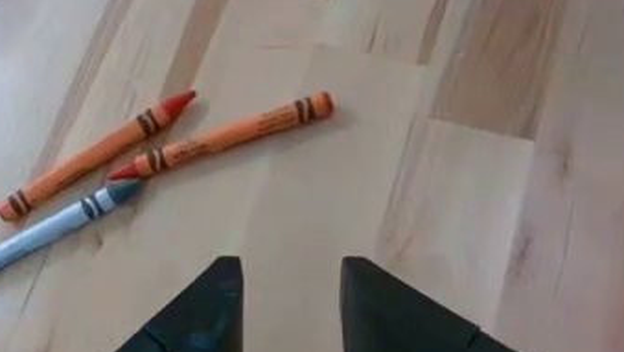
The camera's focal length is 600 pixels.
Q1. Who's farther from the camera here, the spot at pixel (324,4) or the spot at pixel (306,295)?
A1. the spot at pixel (324,4)

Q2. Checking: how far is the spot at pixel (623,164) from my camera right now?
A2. 0.221 meters

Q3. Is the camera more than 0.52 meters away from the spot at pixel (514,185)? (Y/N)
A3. N

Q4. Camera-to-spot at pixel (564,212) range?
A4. 0.216 meters

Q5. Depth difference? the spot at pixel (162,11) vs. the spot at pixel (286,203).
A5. 0.038 meters

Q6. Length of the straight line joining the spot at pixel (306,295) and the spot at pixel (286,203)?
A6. 0.035 meters

